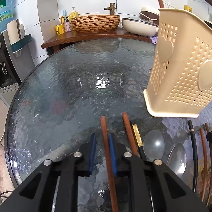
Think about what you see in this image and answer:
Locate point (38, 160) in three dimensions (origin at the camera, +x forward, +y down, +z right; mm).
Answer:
(104, 78, -97)

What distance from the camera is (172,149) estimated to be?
0.329ft

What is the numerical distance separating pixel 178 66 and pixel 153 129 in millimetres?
98

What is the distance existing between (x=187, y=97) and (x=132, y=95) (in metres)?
0.10

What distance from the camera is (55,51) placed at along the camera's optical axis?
60.8 centimetres

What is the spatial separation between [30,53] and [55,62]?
25.51 inches

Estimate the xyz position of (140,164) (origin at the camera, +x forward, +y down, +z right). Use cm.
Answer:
(6.3, 4.4, 2.6)

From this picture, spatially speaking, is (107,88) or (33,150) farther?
(107,88)

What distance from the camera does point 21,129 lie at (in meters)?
0.13

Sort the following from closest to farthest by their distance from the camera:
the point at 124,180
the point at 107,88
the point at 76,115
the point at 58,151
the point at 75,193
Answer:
the point at 75,193 → the point at 124,180 → the point at 58,151 → the point at 76,115 → the point at 107,88

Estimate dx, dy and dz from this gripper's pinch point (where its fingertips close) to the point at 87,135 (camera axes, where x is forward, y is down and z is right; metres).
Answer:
(0.004, 0.001, -0.022)

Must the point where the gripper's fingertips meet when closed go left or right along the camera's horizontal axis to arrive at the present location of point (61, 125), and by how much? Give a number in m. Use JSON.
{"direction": "left", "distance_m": 0.066}

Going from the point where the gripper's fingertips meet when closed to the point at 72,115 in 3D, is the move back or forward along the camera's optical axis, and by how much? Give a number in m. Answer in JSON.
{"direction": "forward", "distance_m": 0.025}

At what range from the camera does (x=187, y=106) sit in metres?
0.13

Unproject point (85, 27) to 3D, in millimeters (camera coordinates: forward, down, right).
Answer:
(516, -538, -130)

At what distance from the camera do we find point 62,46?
59.9 cm

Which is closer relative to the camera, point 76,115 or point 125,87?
point 76,115

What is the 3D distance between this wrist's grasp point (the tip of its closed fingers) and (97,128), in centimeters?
1.6

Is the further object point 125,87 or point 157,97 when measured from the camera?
point 125,87

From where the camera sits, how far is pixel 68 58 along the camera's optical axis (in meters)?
0.29

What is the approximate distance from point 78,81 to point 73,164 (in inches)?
7.11

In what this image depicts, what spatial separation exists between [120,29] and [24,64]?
86.6 centimetres

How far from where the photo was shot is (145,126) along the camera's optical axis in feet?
0.47

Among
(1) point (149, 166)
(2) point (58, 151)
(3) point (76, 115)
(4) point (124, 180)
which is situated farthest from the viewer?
(3) point (76, 115)

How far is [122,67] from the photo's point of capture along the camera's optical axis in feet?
0.81

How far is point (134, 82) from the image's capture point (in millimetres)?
206

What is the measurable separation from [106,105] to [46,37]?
836 mm
